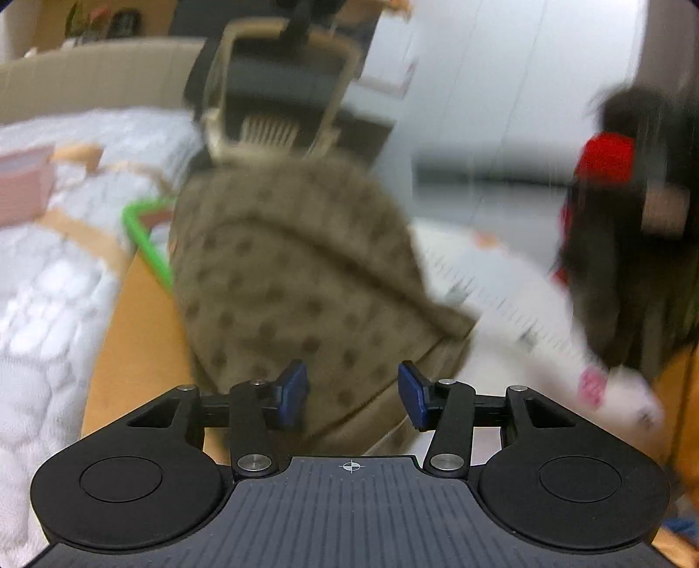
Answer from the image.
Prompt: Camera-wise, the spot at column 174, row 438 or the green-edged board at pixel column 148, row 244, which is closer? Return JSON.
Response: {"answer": "spot at column 174, row 438"}

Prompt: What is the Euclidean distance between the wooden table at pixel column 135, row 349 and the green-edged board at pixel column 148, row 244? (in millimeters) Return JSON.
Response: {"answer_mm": 131}

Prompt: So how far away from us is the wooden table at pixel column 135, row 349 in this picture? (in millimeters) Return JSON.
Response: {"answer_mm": 192}

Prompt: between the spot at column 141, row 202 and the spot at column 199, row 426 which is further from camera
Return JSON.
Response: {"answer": "spot at column 141, row 202"}

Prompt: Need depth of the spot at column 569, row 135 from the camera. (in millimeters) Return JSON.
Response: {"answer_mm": 682}

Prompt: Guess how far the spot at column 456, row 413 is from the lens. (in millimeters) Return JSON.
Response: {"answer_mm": 83}

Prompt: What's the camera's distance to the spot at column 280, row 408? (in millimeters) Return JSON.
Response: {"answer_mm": 95}

